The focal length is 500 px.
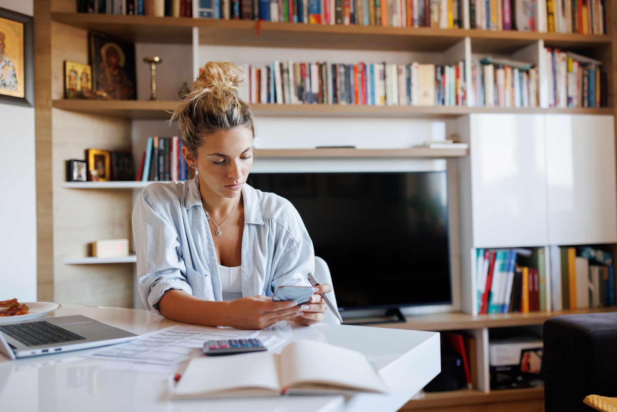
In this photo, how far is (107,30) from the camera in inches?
99.5

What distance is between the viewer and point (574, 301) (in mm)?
2733

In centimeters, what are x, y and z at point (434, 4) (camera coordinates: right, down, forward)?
(68, -109, 270)

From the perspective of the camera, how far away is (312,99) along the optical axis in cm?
261

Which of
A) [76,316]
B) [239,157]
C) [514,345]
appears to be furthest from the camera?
[514,345]

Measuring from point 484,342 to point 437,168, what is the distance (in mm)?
969

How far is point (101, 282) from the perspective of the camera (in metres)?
2.55

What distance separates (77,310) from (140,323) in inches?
11.2

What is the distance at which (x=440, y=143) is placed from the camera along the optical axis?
2.69 m

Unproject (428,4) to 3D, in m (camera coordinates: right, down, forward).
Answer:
(0.65, -1.09, 2.70)

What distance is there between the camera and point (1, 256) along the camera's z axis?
2.21 metres

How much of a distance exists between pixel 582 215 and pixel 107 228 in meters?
2.55

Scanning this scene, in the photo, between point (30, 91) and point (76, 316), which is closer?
point (76, 316)

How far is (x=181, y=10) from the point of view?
8.32 ft

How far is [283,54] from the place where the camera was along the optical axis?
2777 millimetres

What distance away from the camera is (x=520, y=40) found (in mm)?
2732

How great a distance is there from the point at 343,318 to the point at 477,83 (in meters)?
1.48

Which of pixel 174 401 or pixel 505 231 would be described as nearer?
pixel 174 401

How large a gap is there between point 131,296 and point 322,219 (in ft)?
3.63

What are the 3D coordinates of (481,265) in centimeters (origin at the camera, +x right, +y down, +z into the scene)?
(93, 32, 270)

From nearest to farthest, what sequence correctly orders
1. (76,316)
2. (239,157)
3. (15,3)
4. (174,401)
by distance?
(174,401), (76,316), (239,157), (15,3)

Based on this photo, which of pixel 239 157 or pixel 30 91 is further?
pixel 30 91

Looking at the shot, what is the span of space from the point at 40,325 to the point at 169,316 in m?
0.27
